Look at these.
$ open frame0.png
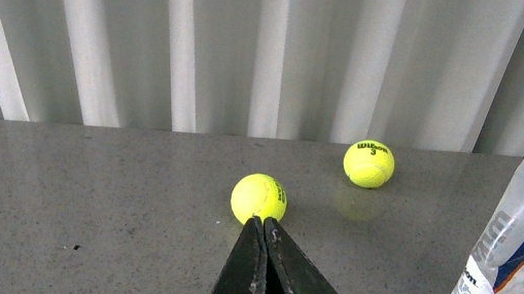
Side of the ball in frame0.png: right.
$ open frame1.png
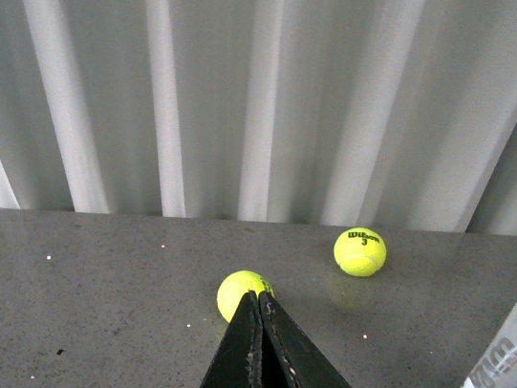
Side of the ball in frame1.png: right.
